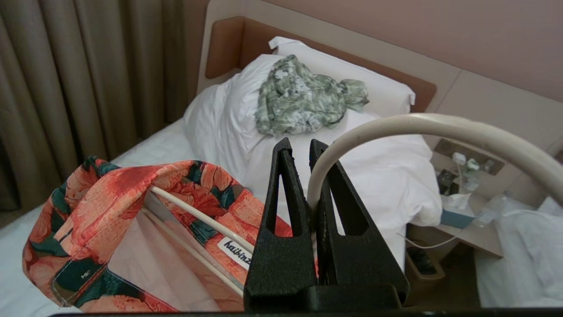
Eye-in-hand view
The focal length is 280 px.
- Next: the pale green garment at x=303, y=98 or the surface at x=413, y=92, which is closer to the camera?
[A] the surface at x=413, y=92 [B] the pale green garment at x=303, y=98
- B
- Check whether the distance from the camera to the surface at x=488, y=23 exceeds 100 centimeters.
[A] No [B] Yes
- B
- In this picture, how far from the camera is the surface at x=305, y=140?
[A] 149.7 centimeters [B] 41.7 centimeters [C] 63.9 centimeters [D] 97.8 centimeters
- D
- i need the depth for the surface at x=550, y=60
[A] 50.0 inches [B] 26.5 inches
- A
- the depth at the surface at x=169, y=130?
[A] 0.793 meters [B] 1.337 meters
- B
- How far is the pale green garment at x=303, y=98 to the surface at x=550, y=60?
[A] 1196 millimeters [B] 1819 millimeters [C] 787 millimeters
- A
